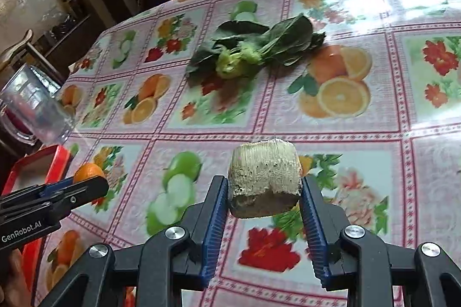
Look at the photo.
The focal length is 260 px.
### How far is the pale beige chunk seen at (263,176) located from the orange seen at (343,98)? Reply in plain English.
About 14.2 centimetres, straight-line.

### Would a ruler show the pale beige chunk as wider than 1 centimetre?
Yes

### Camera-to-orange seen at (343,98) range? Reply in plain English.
Close to 22.1 centimetres.

